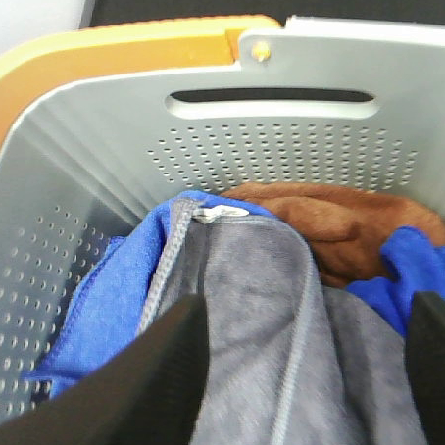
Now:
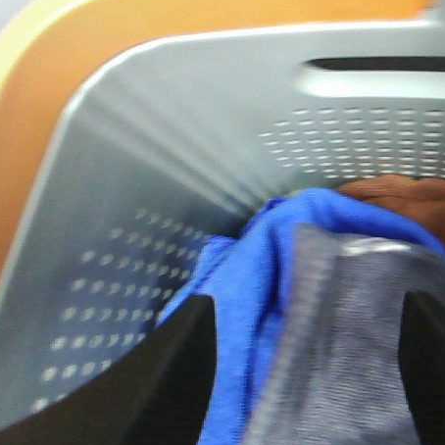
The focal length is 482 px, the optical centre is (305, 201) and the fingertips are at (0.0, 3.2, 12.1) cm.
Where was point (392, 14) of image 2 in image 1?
[217, 62]
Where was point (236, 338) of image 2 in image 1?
[132, 290]
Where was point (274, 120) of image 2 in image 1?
[155, 139]
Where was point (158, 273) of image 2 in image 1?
[71, 260]
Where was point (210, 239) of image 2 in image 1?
[111, 240]
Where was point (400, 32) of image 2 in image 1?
[223, 73]
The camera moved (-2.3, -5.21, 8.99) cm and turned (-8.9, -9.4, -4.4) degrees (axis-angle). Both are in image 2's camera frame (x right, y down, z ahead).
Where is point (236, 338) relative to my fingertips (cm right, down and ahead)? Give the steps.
In image 1: (132, 290)
Lens distortion: small
Corrected for the turn = (132, 290) rotated by (8.9, 9.4, 4.4) degrees = (216, 202)
Parallax in y = 202 - 338 = -136 px
Pixels from centre = 202 - 201 = 1 px
Depth = (focal length × move down - pixels from centre × move ahead) / parallax = (482 × (-5.21) - 1 × 8.99) / (-136) = (-2511.22 - 8.99) / (-136) = -2520.21 / (-136) = 18.5 cm
Right of the camera = (x - centre x) × depth / focal length = (236 - 305) × 18.5 / 482 = -2.6 cm
Down from the camera = (y - centre y) × depth / focal length = (338 - 201) × 18.5 / 482 = 5.3 cm
Offset = (right, down, depth) - fingertips = (-2.6, 5.3, 18.5) - (0.0, 3.2, 12.1) = (-2.6, 2.1, 6.4) cm
Between the fingers? no
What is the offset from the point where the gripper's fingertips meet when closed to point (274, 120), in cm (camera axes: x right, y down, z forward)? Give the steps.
In image 1: (155, 139)
Lens distortion: small
Corrected for the turn = (155, 139) rotated by (8.9, 9.4, 4.4) degrees = (243, 56)
Parallax in y = 56 - 120 = -64 px
Pixels from centre = 56 - 201 = -145 px
Depth = (focal length × move down - pixels from centre × move ahead) / parallax = (482 × (-5.21) - (-145) × 8.99) / (-64) = (-2511.22 - (-1303.55)) / (-64) = -1207.67 / (-64) = 18.9 cm
Right of the camera = (x - centre x) × depth / focal length = (274 - 305) × 18.9 / 482 = -1.2 cm
Down from the camera = (y - centre y) × depth / focal length = (120 - 201) × 18.9 / 482 = -3.2 cm
Offset = (right, down, depth) - fingertips = (-1.2, -3.2, 18.9) - (0.0, 3.2, 12.1) = (-1.2, -6.4, 6.8) cm
Between the fingers? no
